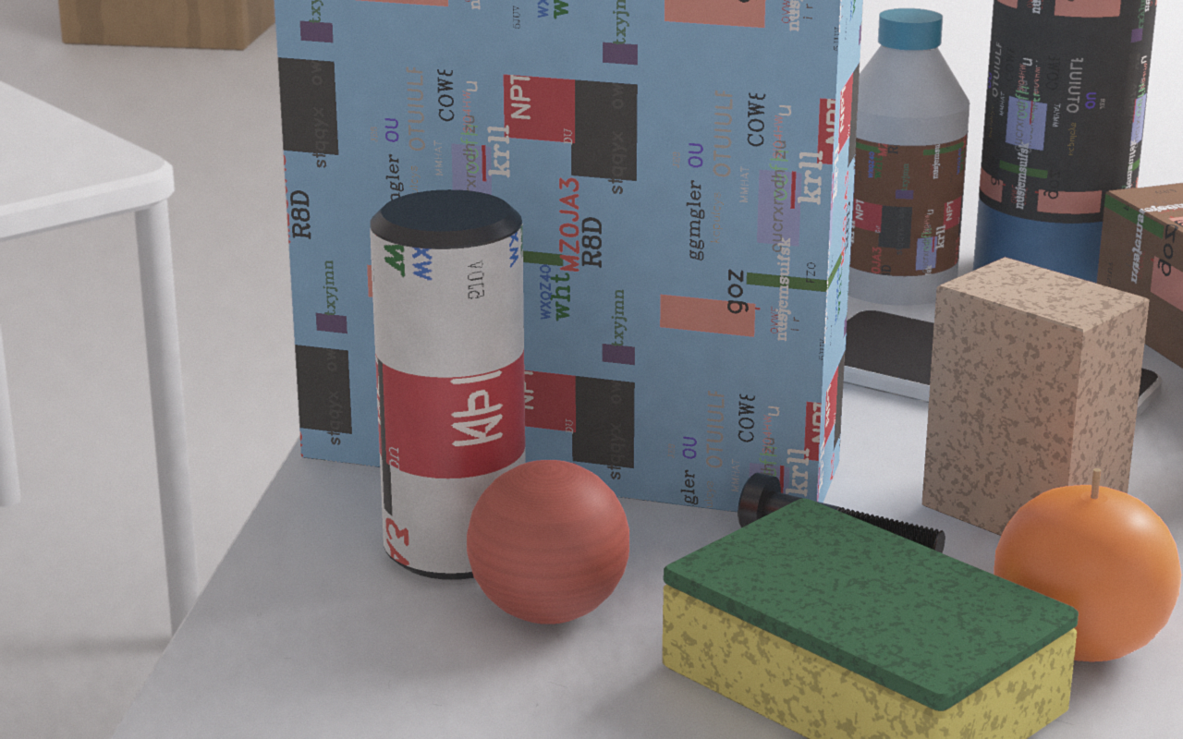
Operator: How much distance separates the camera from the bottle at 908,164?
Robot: Roughly 99.3 cm.
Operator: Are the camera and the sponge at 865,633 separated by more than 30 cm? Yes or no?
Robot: Yes.
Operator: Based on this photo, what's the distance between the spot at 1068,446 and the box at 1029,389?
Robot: Roughly 2.5 cm.
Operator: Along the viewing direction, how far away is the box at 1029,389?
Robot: Roughly 77.2 cm.
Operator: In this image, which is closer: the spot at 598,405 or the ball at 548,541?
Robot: The ball at 548,541.
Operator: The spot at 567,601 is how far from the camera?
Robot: Roughly 71.6 cm.
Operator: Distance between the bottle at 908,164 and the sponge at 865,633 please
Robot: Roughly 38.3 cm.
